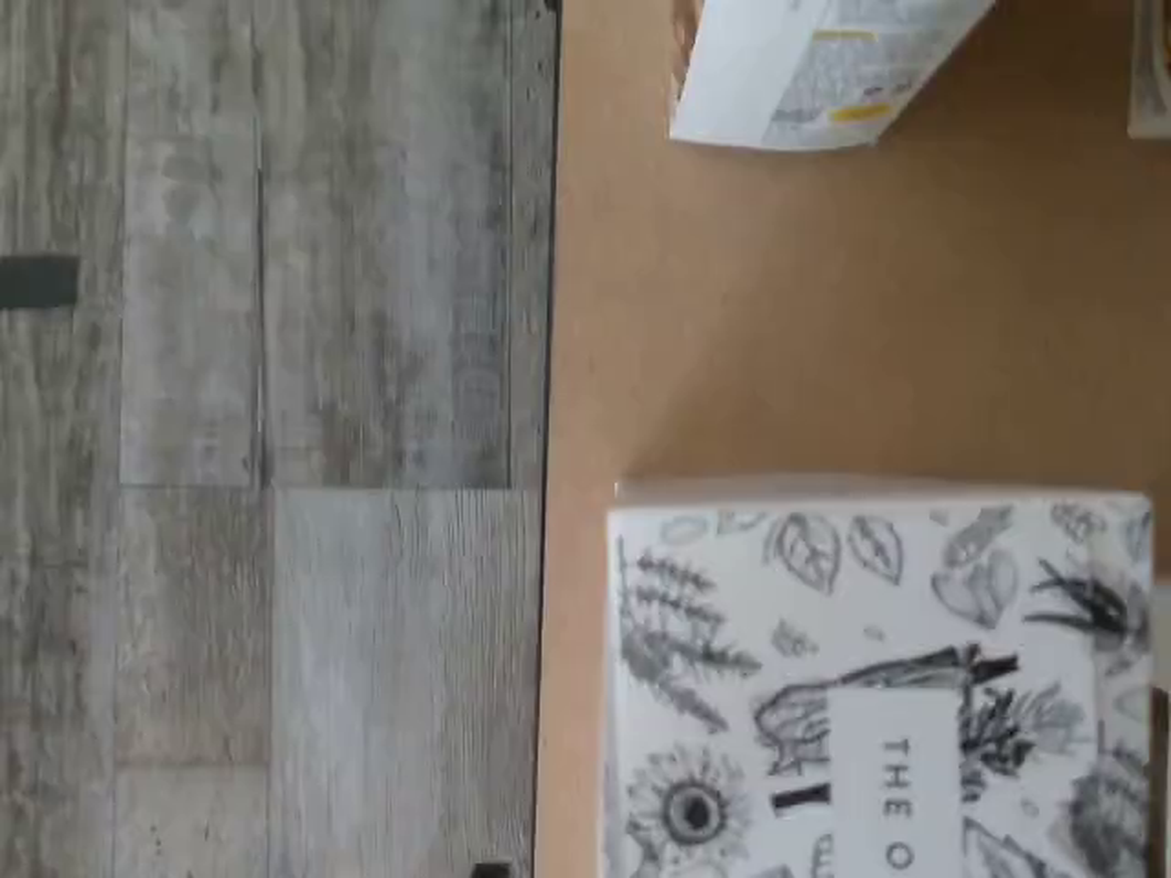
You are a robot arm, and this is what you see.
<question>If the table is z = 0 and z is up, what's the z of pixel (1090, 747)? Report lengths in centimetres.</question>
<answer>18.6 cm</answer>
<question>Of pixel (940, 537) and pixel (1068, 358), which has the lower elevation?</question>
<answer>pixel (1068, 358)</answer>
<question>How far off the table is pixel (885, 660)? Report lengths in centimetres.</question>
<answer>18.5 cm</answer>
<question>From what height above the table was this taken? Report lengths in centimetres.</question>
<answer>31.1 cm</answer>
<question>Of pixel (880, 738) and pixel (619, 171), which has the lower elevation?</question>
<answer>pixel (619, 171)</answer>
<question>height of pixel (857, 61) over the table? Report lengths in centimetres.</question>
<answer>7.4 cm</answer>
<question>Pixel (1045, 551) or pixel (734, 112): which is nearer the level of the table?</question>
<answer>pixel (734, 112)</answer>
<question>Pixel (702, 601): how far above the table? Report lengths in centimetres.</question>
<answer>18.3 cm</answer>
